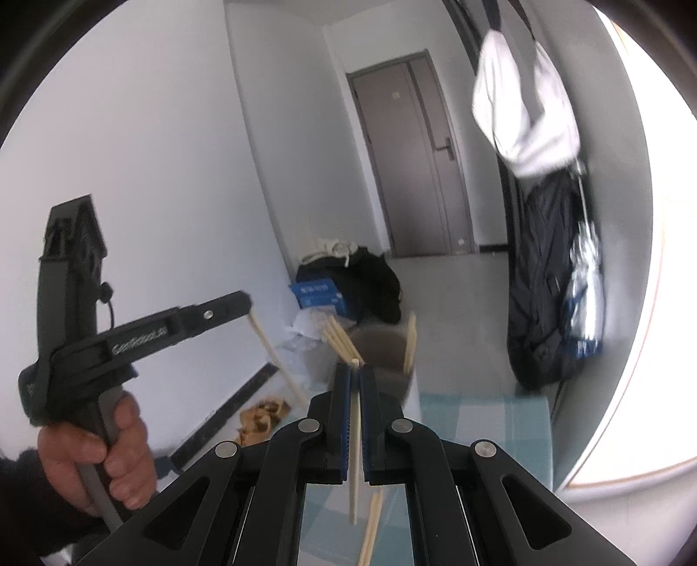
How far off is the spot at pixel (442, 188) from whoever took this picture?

roughly 2201 mm

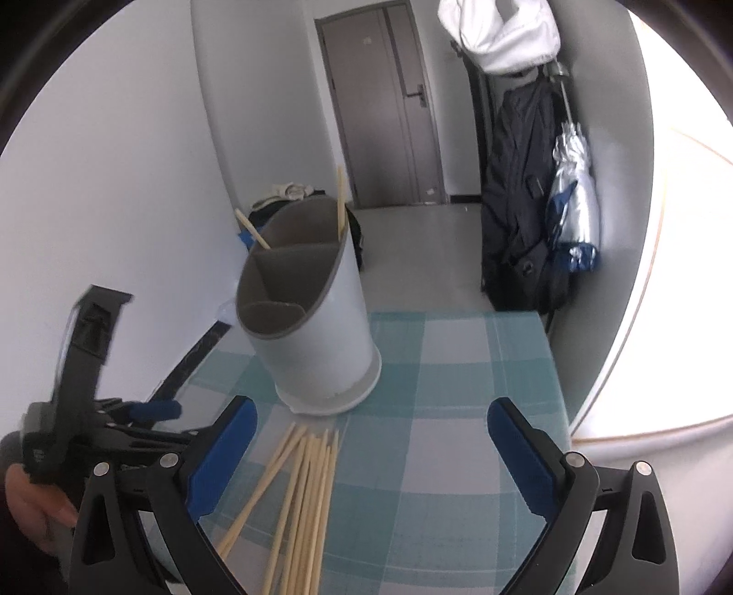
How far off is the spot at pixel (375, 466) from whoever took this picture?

roughly 206 mm

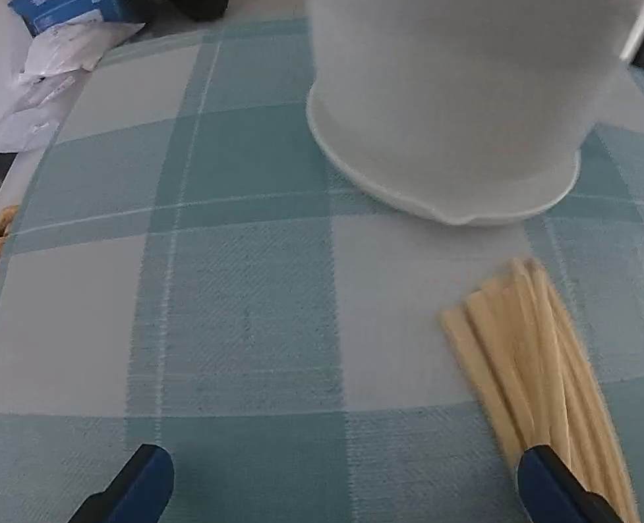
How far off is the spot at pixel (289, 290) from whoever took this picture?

roughly 138 mm

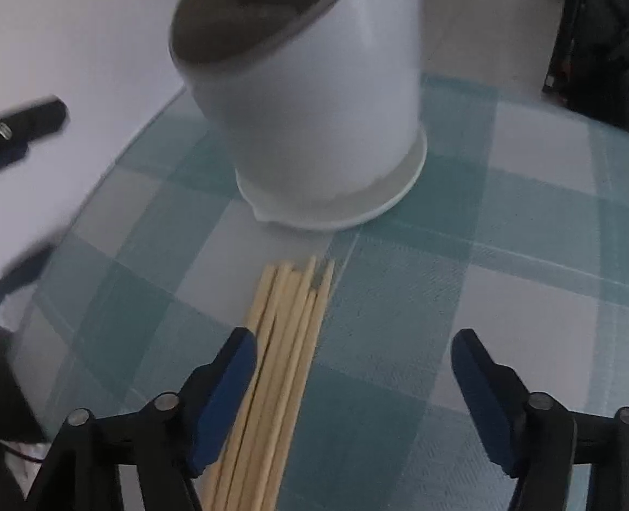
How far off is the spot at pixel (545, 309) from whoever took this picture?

roughly 130 mm

